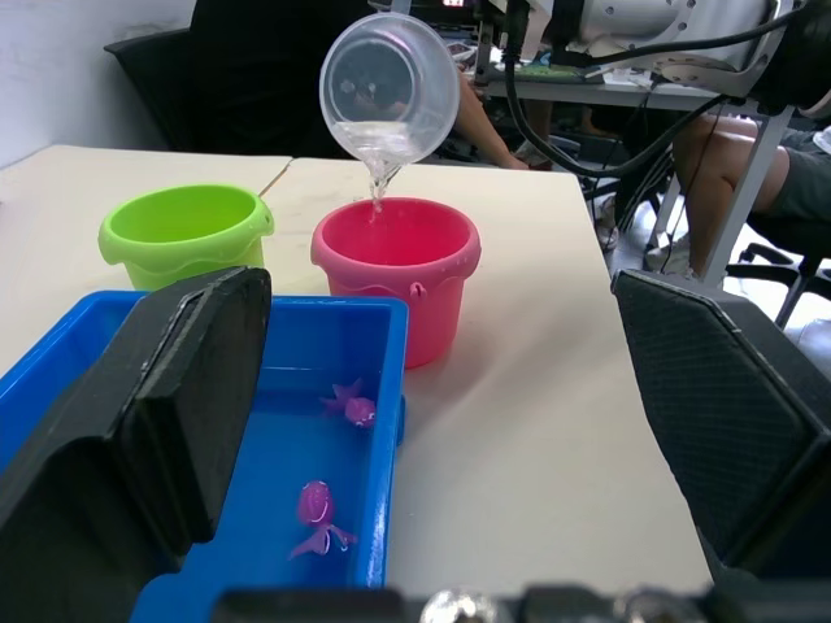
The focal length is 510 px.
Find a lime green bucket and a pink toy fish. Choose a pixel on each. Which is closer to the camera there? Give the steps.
Lime green bucket: at (203, 239), depth ≈ 32.7 cm
Pink toy fish: at (316, 509), depth ≈ 24.2 cm
Depths: 24.2 < 32.7
Closer to the camera: pink toy fish
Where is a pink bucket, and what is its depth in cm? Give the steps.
Position in the image: (384, 253)
Edge pixels: (348, 205), (459, 313)
Apparent span = √((459 − 348)² + (313 − 205)²) = 155 px
Actual span ≈ 11.3 cm
Distance from the camera = focal length × actual span / apparent span = 510 × 11.3 / 155 = 37.2 cm
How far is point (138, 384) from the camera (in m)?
0.058
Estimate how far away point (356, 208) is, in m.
0.372
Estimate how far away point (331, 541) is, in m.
0.231
